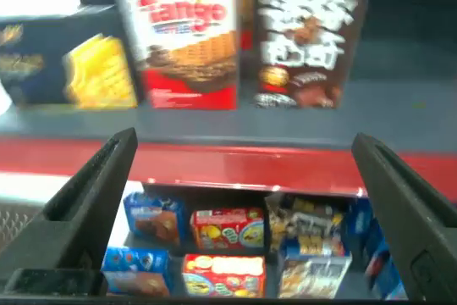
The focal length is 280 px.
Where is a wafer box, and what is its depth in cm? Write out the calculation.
Position in the image: (184, 51)
Edges: (134, 54), (237, 54)
Apparent size = 237 - 134 = 103 px
Real size ≈ 10.3 cm
Distance = focal length × real size / apparent size = 280 × 10.3 / 103 = 28.0 cm
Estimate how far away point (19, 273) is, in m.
0.063
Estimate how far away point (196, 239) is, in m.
0.619
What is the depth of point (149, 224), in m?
0.622
